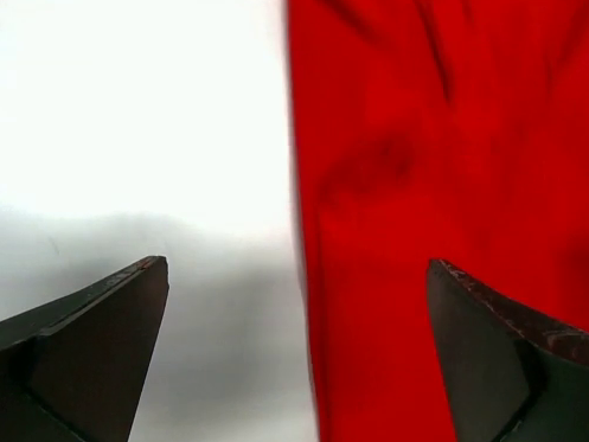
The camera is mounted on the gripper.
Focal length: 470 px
How far is the spot at pixel <34, 20> away from the spot at pixel <359, 161>, in cm? Number only.
16.3
Please tell me the depth of the spot at pixel <507, 34> as seen from the camera. [cm] Number only.
27.0
Which object lies further away from the lens, the spot at pixel <525, 139> or the spot at pixel <359, 161>?
spot at pixel <525, 139>
is the spot at pixel <431, 149> nearer to camera compared to the spot at pixel <469, 292>
No.
If I drew a straight line from the spot at pixel <258, 295> to the spot at pixel <431, 149>, how long would it be, in cm? Number only.
12.3
depth from camera for the spot at pixel <258, 295>
[cm] Number only.
24.1
